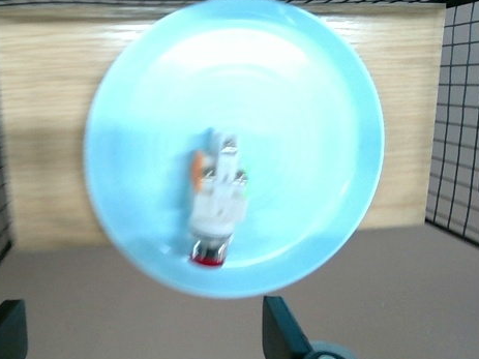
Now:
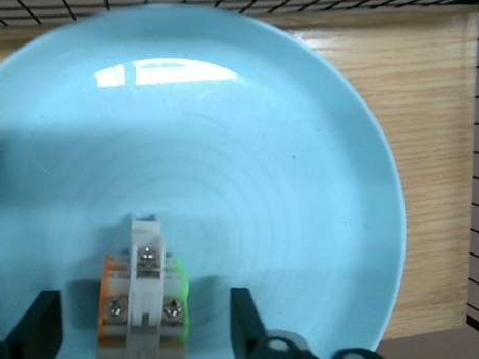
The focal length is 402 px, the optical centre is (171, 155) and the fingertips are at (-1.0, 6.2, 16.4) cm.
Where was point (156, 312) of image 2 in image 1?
[231, 176]
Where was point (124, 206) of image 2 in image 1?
[207, 121]
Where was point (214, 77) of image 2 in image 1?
[269, 42]
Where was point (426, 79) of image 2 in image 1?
[407, 51]
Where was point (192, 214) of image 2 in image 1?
[250, 130]
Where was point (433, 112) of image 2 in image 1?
[410, 74]
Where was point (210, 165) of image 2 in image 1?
[264, 99]
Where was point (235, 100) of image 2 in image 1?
[281, 58]
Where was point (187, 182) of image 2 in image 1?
[249, 109]
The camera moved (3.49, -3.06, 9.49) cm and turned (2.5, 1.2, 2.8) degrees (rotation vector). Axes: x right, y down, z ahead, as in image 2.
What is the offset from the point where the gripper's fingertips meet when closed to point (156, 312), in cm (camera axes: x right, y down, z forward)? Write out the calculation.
In image 1: (231, 176)
Lens distortion: small
Corrected for the turn = (231, 176) rotated by (-2.5, -1.2, -2.8) degrees = (224, 191)
Parallax in y = 191 − 312 = -121 px
Pixels from centre = 191 − 155 = 36 px
Depth = (focal length × move down − pixels from centre × move ahead) ÷ parallax = (402 × (-3.06) − 36 × 9.49) ÷ (-121) = (-1230.12 − 341.64) ÷ (-121) = -1571.76 ÷ (-121) = 13.0 cm
Right of the camera = (x − centre x) × depth ÷ focal length = (156 − 171) × 13.0 ÷ 402 = -0.5 cm
Down from the camera = (y − centre y) × depth ÷ focal length = (312 − 155) × 13.0 ÷ 402 = 5.1 cm
From the fingertips = (right, down, depth) − fingertips = (-0.5, 5.1, 13.0) − (-1.0, 6.2, 16.4) = (0.5, -1.1, -3.4) cm
Between the fingers? maybe
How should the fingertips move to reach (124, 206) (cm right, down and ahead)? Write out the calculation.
In image 1: (207, 121)
Lens distortion: small
Corrected for the turn = (207, 121) rotated by (-2.5, -1.2, -2.8) degrees = (197, 137)
Parallax in x = 197 − 124 = 73 px
Pixels from centre = 197 − 171 = 26 px
Depth = (focal length × move right − pixels from centre × move ahead) ÷ parallax = (402 × 3.49 − 26 × 9.49) ÷ 73 = (1402.98 − 246.74) ÷ 73 = 1156.24 ÷ 73 = 15.8 cm
Right of the camera = (x − centre x) × depth ÷ focal length = (124 − 171) × 15.8 ÷ 402 = -1.8 cm
Down from the camera = (y − centre y) × depth ÷ focal length = (206 − 155) × 15.8 ÷ 402 = 2.0 cm
From the fingertips = (right, down, depth) − fingertips = (-1.8, 2.0, 15.8) − (-1.0, 6.2, 16.4) = (-0.8, -4.2, -0.6) cm
Between the fingers? no
